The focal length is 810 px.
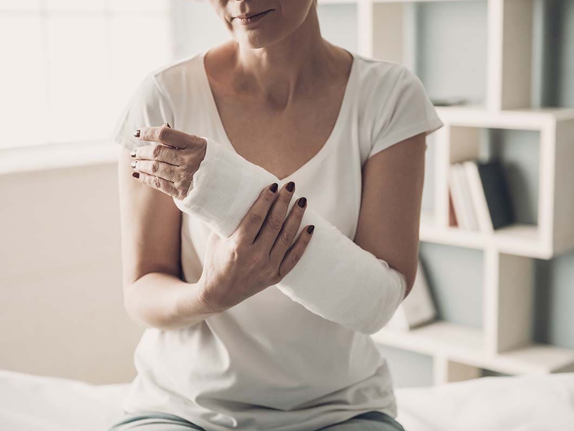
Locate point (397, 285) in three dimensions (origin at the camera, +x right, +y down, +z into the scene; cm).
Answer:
(18, 11, 129)

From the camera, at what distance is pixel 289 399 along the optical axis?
1.25 metres

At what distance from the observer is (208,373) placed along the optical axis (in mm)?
1249

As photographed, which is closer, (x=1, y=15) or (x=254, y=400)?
(x=254, y=400)

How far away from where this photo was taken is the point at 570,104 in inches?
96.1

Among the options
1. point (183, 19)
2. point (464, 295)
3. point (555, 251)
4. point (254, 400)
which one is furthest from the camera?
point (183, 19)

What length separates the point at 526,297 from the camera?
260cm

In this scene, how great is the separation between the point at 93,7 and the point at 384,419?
94.0 inches

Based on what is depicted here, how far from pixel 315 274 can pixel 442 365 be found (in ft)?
5.50

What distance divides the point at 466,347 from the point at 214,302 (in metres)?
1.67

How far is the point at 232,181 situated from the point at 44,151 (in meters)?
2.15

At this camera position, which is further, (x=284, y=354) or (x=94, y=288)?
(x=94, y=288)

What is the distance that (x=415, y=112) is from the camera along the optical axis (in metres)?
1.35

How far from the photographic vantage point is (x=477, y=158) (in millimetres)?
2631

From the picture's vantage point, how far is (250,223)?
3.49 feet

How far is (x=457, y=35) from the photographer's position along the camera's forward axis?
105 inches

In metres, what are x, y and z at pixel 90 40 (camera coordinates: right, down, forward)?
(-0.78, -0.69, 3.19)

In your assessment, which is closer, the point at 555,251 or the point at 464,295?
the point at 555,251

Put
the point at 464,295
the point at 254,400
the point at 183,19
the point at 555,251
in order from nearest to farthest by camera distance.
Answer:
the point at 254,400 → the point at 555,251 → the point at 464,295 → the point at 183,19

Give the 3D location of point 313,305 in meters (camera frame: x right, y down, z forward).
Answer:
(0.04, 0.13, 1.18)

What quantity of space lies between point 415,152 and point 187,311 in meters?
0.46

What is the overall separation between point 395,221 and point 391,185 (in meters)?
0.06

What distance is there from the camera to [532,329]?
104 inches
